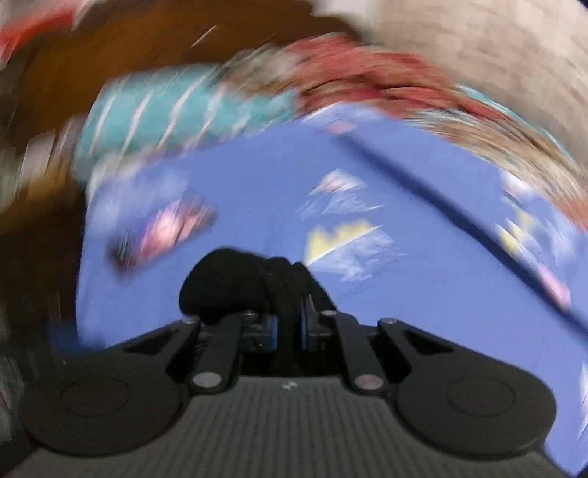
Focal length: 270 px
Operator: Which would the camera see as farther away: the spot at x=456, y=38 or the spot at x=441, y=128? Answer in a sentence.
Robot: Given the spot at x=456, y=38 and the spot at x=441, y=128, the farther one from the lens is the spot at x=456, y=38.
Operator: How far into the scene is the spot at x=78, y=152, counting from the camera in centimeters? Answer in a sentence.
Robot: Measured from the camera, the spot at x=78, y=152 is 46.6cm away.
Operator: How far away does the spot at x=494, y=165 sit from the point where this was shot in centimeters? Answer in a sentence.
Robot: The depth of the spot at x=494, y=165 is 41.8cm.
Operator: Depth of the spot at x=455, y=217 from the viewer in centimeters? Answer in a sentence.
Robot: The z-distance from the camera to the spot at x=455, y=217 is 38.6cm.
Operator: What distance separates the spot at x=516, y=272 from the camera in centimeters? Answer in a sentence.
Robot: As far as I can tell, the spot at x=516, y=272 is 30.3cm from the camera.
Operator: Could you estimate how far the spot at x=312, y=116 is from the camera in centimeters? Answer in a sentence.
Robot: Measured from the camera, the spot at x=312, y=116 is 66.7cm away.
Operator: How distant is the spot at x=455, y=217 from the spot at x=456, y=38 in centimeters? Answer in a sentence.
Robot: In the real scene, the spot at x=456, y=38 and the spot at x=455, y=217 are separated by 111.3cm, point to point.
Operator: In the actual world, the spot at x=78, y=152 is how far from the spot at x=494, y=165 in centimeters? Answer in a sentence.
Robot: The actual distance between the spot at x=78, y=152 and the spot at x=494, y=165 is close to 89.5cm.
